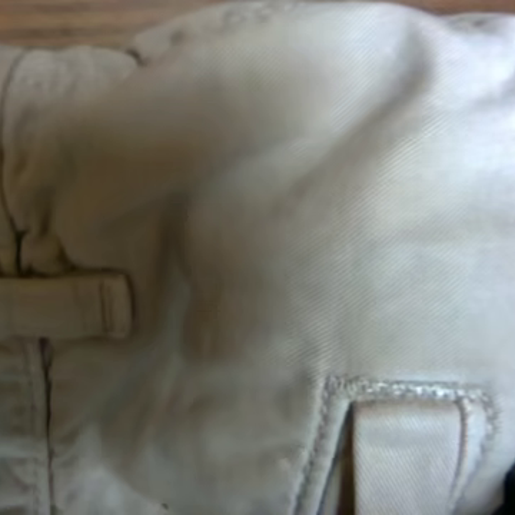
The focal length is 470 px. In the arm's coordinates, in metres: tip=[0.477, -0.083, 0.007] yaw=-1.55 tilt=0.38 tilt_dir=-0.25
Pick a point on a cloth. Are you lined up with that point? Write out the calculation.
Cloth: pixel (283, 172)
Where the gripper would land: (190, 423)
Error right in the picture ≈ 0.012 m
Error up in the picture ≈ 0.049 m
Picture right, in the arm's axes = (cos(yaw), sin(yaw)) = (cos(-1.55), sin(-1.55)) = (0.021, -1.000)
Picture up, in the arm's axes = (-sin(yaw), cos(yaw)) = (1.000, 0.021)
Move = error right × picture right + error up × picture up = 0.012 × (0.021, -1.000) + 0.049 × (1.000, 0.021) = (0.049, -0.011) m
Goal = tip + move = (0.477, -0.083) + (0.049, -0.011) = (0.526, -0.094) m
Length of the move = √(0.049² + (-0.011)²) = 0.050 m
Lined up (within 0.02 m)? 0.050 ≥ 0.02, so no
